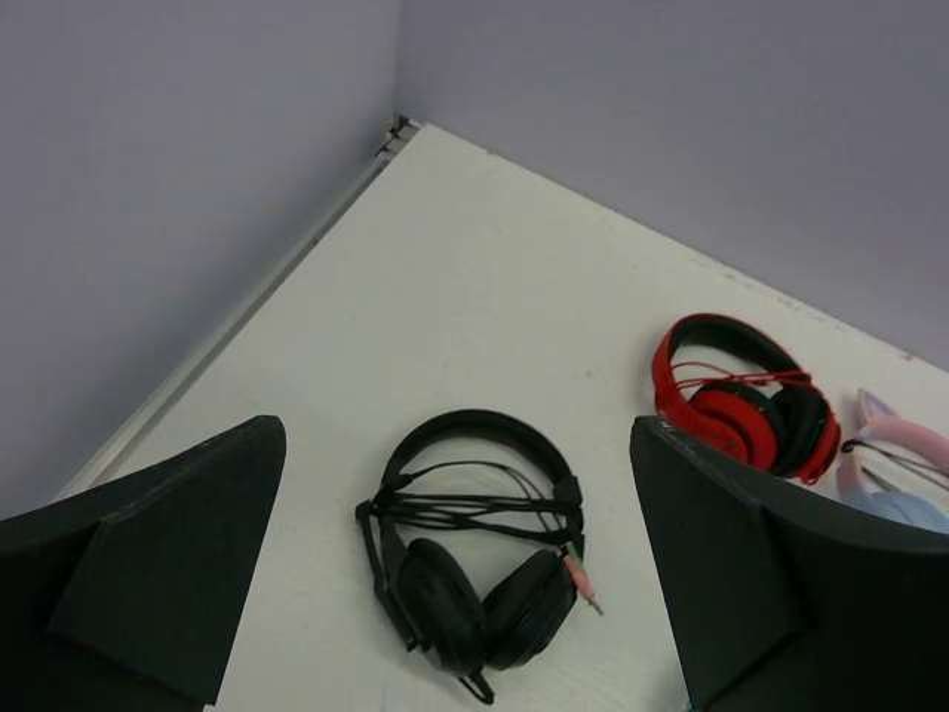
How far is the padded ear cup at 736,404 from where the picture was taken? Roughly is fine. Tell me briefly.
Close to 48 centimeters.

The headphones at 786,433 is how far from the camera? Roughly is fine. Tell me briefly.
Approximately 49 centimeters.

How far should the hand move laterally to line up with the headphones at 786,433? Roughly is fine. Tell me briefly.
Best guess: 27 centimeters to the right.

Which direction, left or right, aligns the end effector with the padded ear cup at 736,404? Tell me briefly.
Right, I think.

